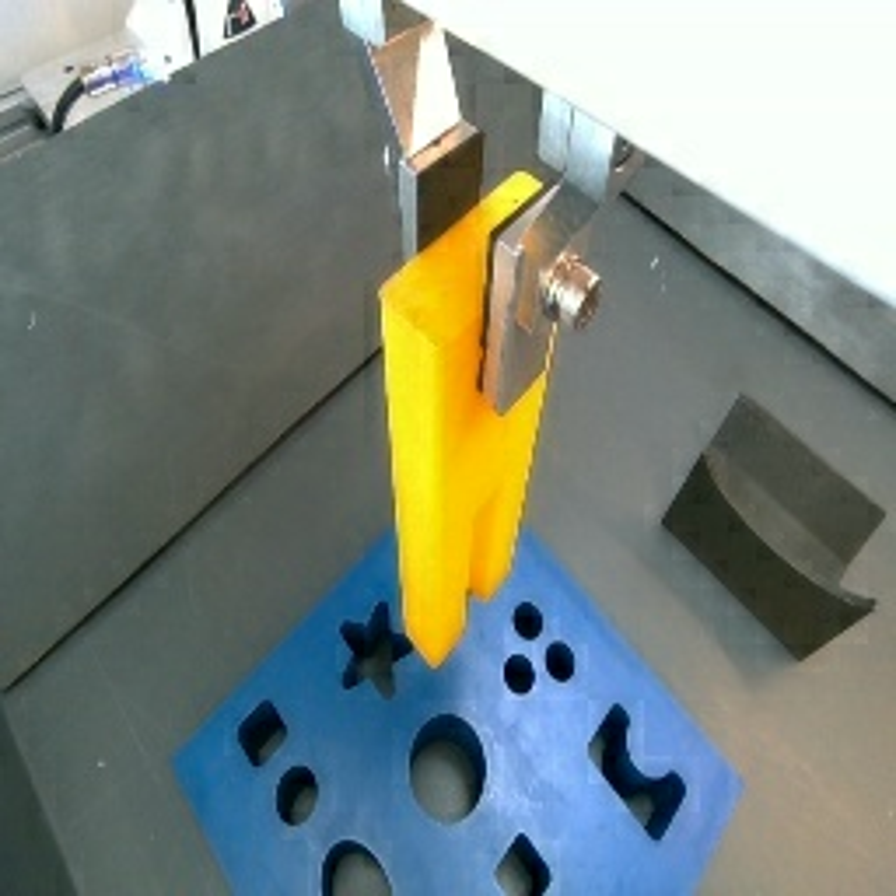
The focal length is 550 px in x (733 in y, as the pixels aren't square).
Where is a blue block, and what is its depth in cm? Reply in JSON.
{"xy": [593, 775], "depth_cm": 30.5}
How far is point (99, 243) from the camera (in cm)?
32.9
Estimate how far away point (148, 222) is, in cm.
34.6
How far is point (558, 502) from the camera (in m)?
0.435
